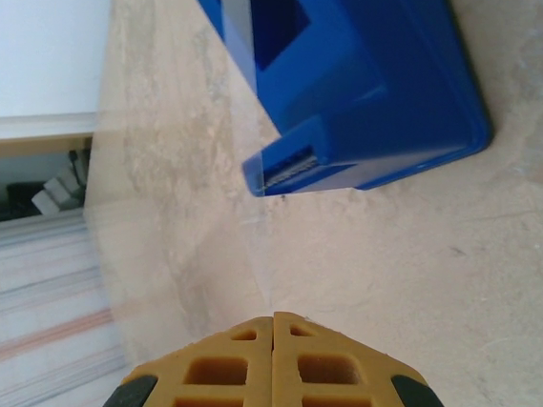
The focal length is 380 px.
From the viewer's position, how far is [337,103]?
0.378ft

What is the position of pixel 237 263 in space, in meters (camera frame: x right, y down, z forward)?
(-0.027, 0.046, 0.292)

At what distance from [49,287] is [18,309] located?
2.70 inches

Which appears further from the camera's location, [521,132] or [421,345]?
[421,345]

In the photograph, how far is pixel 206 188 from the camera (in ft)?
1.023

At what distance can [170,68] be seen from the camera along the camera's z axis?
0.325m

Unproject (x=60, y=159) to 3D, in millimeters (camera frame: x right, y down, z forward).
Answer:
(-1969, -410, 3490)

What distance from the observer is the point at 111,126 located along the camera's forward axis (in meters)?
0.531

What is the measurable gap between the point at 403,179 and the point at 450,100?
48 millimetres

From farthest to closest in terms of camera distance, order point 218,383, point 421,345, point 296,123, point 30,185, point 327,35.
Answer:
1. point 30,185
2. point 421,345
3. point 296,123
4. point 327,35
5. point 218,383

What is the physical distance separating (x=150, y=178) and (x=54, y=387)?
613 mm

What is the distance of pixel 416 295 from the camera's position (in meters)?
0.162

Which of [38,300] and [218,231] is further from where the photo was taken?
[38,300]

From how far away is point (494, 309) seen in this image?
0.135 meters

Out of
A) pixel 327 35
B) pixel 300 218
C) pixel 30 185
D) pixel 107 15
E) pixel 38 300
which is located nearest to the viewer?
pixel 327 35

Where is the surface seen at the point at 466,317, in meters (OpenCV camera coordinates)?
(0.075, 0.044, 0.144)

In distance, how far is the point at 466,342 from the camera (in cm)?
14.7

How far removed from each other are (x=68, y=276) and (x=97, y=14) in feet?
1.964

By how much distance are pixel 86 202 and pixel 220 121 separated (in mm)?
683

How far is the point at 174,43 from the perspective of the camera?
31.0 cm

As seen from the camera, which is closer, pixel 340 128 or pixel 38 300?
pixel 340 128

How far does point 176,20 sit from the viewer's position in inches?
11.76

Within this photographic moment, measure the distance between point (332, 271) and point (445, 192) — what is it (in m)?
0.081
